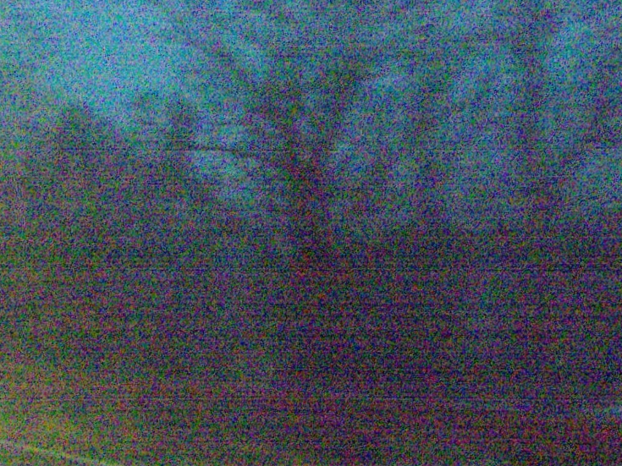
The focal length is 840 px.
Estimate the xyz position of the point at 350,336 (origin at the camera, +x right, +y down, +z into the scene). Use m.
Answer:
(1.53, 3.93, 32.82)

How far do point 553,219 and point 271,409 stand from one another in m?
13.3

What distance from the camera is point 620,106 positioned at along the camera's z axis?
3197 cm

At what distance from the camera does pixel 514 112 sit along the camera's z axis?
34318 millimetres

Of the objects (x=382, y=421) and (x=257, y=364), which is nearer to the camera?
(x=382, y=421)

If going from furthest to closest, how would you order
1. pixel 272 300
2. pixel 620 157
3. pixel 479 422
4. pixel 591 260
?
pixel 479 422 → pixel 620 157 → pixel 272 300 → pixel 591 260

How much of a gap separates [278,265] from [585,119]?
13.3m

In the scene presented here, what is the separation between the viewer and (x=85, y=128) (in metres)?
56.7

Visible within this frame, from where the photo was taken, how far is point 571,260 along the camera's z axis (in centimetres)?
3331

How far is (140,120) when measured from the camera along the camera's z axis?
38278 mm

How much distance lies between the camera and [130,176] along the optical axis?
51168mm

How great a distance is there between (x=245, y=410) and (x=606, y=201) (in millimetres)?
17067

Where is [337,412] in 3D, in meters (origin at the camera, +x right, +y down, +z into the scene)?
(1.02, 6.90, 33.01)

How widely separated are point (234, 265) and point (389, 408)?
368 inches

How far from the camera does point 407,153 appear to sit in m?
33.6

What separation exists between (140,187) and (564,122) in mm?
23729

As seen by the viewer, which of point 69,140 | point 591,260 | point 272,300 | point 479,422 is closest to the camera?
point 591,260

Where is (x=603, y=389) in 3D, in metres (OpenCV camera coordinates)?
(12.92, 6.74, 37.31)

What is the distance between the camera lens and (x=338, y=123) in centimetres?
3571

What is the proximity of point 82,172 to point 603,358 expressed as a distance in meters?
30.0

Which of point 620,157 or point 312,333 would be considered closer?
point 312,333

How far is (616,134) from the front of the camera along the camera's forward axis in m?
35.6
